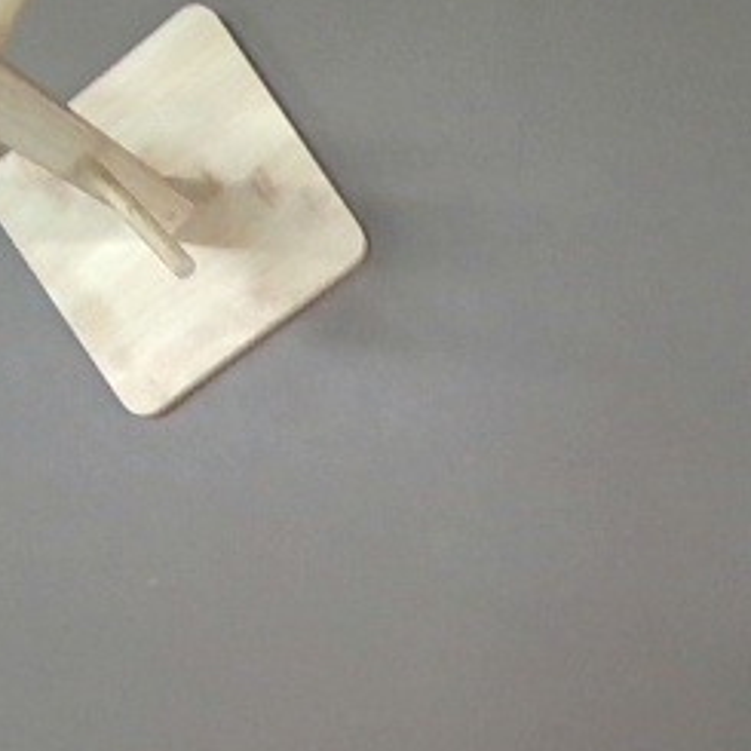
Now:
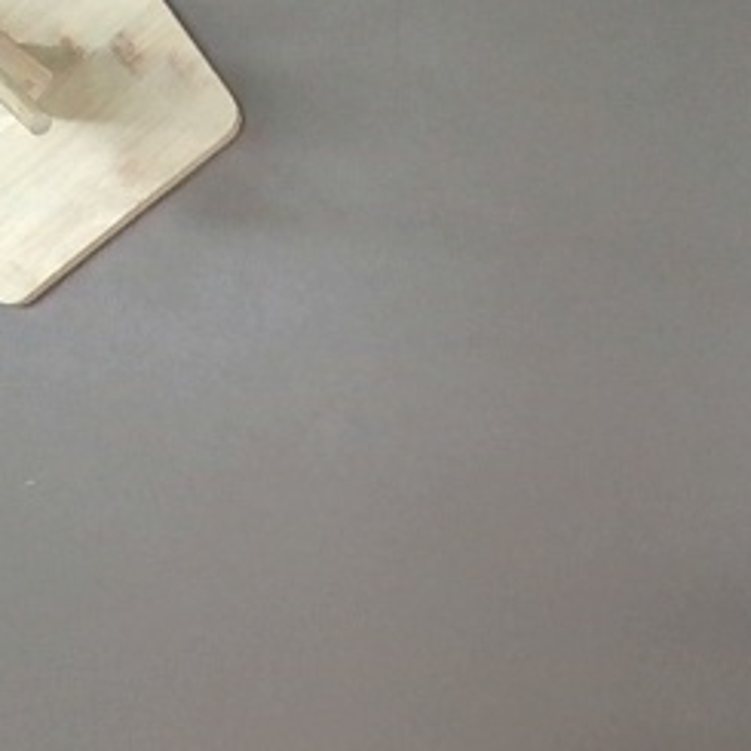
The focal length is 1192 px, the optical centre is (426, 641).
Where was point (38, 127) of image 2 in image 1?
[178, 269]
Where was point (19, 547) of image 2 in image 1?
[139, 642]
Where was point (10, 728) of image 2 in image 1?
out of view
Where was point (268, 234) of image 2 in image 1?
[388, 355]
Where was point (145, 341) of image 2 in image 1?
[267, 453]
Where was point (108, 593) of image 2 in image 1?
[221, 690]
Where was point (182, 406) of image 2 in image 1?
[299, 515]
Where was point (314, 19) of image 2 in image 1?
[440, 156]
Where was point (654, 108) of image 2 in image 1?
out of view
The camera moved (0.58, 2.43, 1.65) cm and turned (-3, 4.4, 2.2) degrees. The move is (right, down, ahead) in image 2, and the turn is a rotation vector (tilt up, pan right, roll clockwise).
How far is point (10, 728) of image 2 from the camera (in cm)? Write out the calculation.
Match in image 1: out of view, so can't triangulate
Depth ~ 66.5 cm
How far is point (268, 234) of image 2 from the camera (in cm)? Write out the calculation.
Match in image 1: (388, 355)
Lens distortion: small
Corrected for the turn = (388, 355) rotated by (3, -4.4, -2.2) degrees = (282, 290)
Parallax in y = 290 - 234 = 56 px
Pixels from centre = 290 - 641 = -351 px
Depth = (focal length * move down - pixels from centre * move ahead) / parallax = (1192 * 2.43 - (-351) * 1.65) / 56 = (2896.56 - (-579.15)) / 56 = 3475.71 / 56 = 62.1 cm
